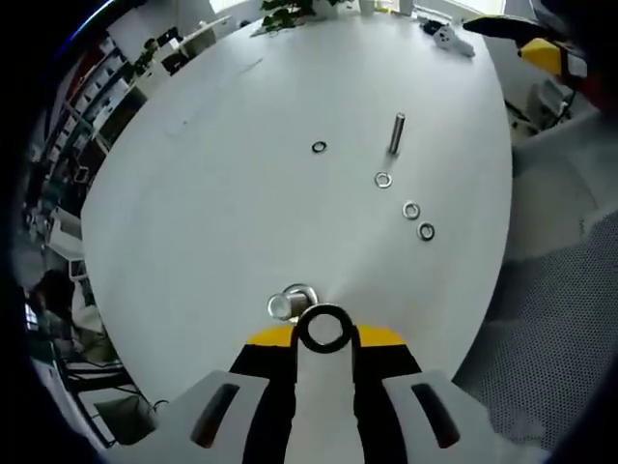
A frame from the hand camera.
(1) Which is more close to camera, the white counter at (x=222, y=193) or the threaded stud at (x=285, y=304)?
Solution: Closer: the threaded stud
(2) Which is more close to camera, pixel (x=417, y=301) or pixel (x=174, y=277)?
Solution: Closer: pixel (x=417, y=301)
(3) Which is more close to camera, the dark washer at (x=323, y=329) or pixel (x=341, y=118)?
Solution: Closer: the dark washer at (x=323, y=329)
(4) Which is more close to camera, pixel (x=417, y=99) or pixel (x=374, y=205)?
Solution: Closer: pixel (x=374, y=205)
